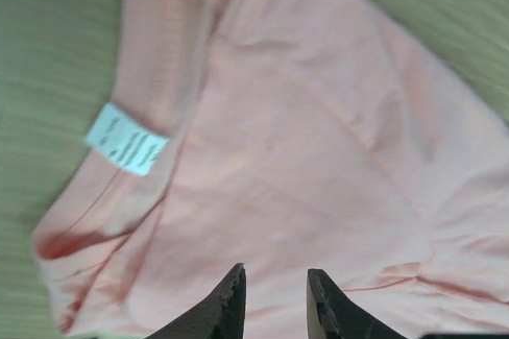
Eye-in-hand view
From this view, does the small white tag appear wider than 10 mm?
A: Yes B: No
A: Yes
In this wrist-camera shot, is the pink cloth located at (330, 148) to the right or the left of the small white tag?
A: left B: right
B: right
